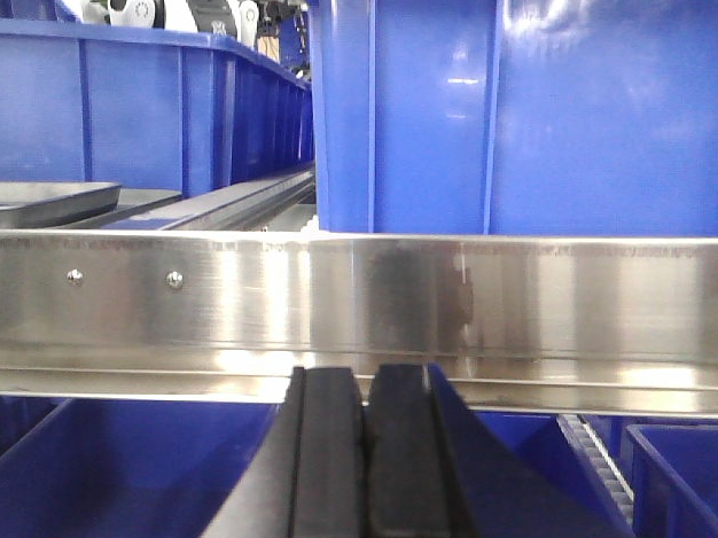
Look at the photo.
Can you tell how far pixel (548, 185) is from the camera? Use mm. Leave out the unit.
312
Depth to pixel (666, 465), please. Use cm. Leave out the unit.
80.3
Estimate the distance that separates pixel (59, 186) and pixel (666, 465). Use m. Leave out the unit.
0.838
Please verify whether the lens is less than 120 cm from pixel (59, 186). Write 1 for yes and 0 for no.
1
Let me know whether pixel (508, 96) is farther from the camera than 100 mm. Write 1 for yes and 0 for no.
1
